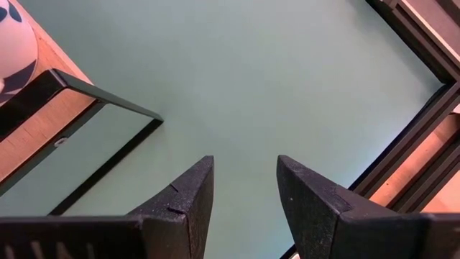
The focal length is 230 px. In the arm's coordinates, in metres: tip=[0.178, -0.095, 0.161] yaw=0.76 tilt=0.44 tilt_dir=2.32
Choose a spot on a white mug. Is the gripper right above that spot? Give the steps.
White mug: pixel (18, 39)
Going straight down, the gripper lands at: (238, 156)
Gap right in the image ≈ -0.116 m
Gap up in the image ≈ 0.064 m
Image right, in the arm's axes = (cos(yaw), sin(yaw)) = (cos(0.76), sin(0.76)) = (0.725, 0.689)
Image up, in the arm's axes = (-sin(yaw), cos(yaw)) = (-0.689, 0.725)
Move = gap right × image right + gap up × image up = -0.116 × (0.725, 0.689) + 0.064 × (-0.689, 0.725) = (-0.128, -0.034) m
Target = tip + move = (0.178, -0.095) + (-0.128, -0.034) = (0.050, -0.129) m
Distance to move = √((-0.128)² + (-0.034)²) = 0.132 m
Lined up (within 0.02 m)? 0.132 ≥ 0.02, so no
